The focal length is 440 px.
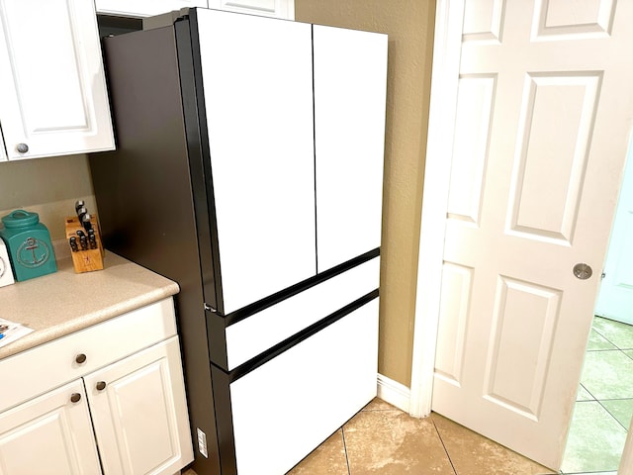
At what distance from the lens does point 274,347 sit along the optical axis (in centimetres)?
166

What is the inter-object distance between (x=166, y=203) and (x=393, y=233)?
3.45ft

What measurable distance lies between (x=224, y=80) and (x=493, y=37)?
3.45 ft

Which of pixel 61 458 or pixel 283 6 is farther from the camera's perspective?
pixel 283 6

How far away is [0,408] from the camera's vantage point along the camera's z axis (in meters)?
1.25

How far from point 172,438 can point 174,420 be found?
0.26 ft

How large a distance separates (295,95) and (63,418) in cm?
129

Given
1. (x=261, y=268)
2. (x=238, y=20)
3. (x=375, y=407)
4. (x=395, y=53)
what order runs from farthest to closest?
(x=375, y=407), (x=395, y=53), (x=261, y=268), (x=238, y=20)

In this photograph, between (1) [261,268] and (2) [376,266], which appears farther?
(2) [376,266]

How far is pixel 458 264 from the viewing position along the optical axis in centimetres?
197

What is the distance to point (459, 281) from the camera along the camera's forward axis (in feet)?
6.52

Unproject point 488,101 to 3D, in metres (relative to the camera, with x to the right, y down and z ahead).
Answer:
(0.67, -0.53, 1.73)

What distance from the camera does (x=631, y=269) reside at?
9.52 ft

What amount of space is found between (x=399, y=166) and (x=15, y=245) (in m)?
1.55

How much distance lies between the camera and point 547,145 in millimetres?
1625

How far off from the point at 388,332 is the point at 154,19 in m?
1.70

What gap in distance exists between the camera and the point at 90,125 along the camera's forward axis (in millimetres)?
1559

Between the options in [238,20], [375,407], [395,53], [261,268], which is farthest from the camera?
[375,407]

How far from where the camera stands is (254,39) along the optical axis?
1317 millimetres

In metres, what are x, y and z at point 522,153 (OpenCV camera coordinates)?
(0.79, -0.32, 1.69)

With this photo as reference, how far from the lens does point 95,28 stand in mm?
1498

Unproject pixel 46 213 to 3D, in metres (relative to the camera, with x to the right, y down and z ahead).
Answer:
(-1.11, -0.10, 1.82)

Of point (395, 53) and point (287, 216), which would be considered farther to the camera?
point (395, 53)
